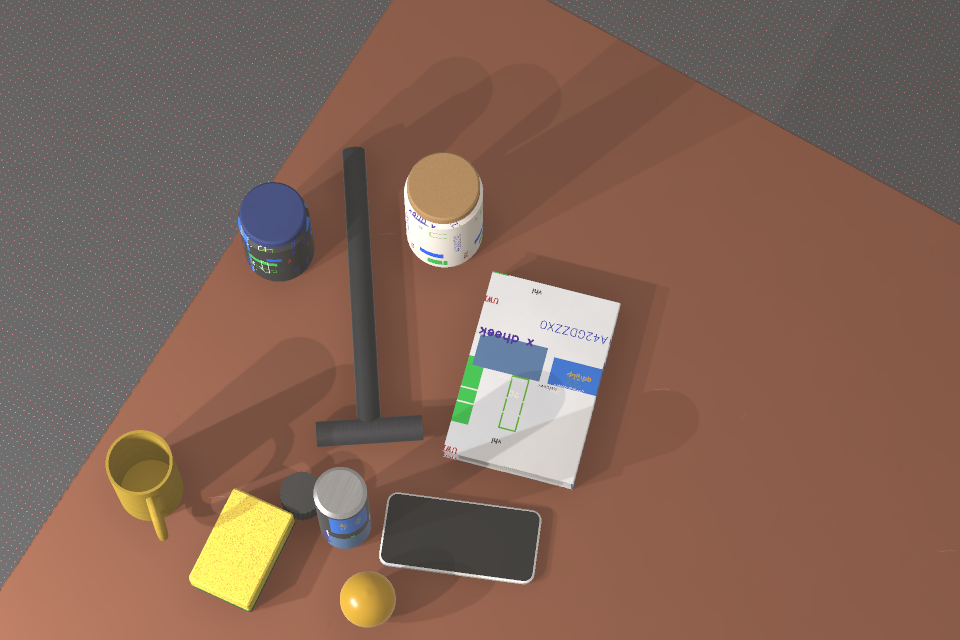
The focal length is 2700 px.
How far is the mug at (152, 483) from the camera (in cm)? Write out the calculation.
Real size ~ 6.4 cm
Edge pixels: (120, 499), (178, 471)
Size in the image = sqrt((178 - 120)**2 + (499 - 471)**2) = 64 px
Depth = focal length * real size / size in the image = 2700 * 6.4 / 64 = 270.0 cm
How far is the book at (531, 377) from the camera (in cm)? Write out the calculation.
Real size ~ 20.6 cm
Edge pixels: (507, 472), (555, 287)
Size in the image = sqrt((555 - 507)**2 + (472 - 287)**2) = 191 px
Depth = focal length * real size / size in the image = 2700 * 20.6 / 191 = 291.2 cm
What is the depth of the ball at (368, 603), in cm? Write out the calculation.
Real size ~ 5.5 cm
Edge pixels: (368, 571), (368, 626)
Size in the image = 626 - 571 = 55 px
Depth = focal length * real size / size in the image = 2700 * 5.5 / 55 = 270.0 cm
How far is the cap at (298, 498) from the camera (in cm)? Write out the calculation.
Real size ~ 4.8 cm
Edge pixels: (298, 472), (298, 519)
Size in the image = 519 - 472 = 47 px
Depth = focal length * real size / size in the image = 2700 * 4.8 / 47 = 275.7 cm
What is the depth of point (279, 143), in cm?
383.3
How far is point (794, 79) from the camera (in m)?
3.867
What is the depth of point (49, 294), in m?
3.761
